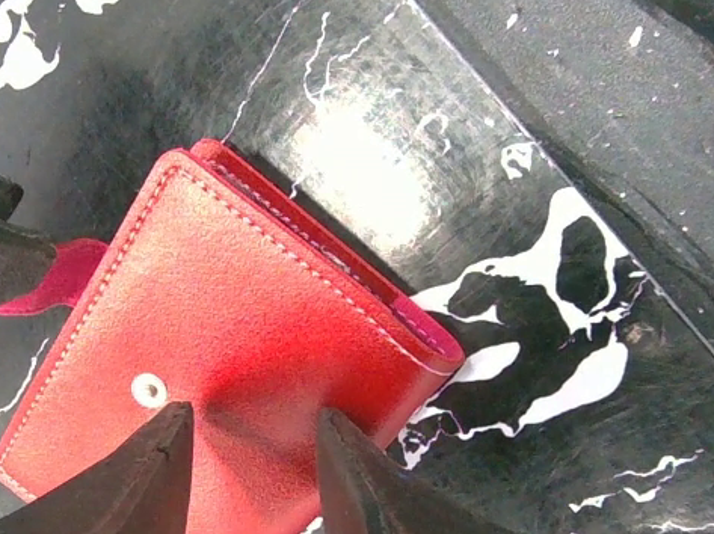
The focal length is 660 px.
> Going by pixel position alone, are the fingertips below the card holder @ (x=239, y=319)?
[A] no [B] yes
B
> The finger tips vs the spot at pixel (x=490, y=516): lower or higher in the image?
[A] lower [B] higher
B
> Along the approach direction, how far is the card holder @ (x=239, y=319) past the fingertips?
0.5 inches.
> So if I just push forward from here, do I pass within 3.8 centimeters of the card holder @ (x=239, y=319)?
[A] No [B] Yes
B
